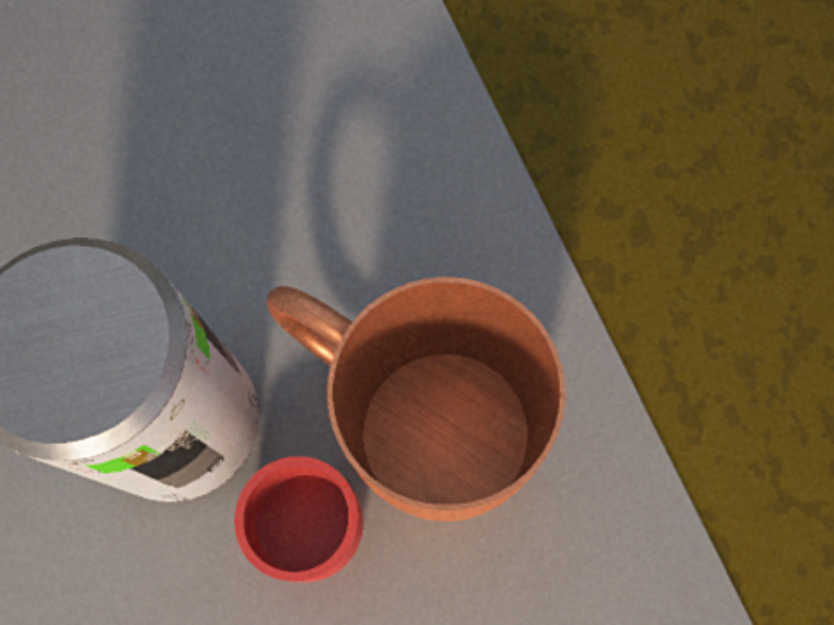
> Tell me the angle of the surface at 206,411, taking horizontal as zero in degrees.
90°
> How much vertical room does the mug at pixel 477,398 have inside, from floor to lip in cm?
8.3 cm
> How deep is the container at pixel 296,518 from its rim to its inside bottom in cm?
2.6 cm
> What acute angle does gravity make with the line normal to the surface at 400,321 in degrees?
89°
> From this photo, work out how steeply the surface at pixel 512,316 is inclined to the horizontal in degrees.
89°
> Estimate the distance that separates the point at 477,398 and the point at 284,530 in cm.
9.2 cm
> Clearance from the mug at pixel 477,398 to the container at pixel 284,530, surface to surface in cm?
0.6 cm
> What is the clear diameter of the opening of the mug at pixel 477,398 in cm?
7.2 cm
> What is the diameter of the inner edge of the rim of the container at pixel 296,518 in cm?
3.8 cm
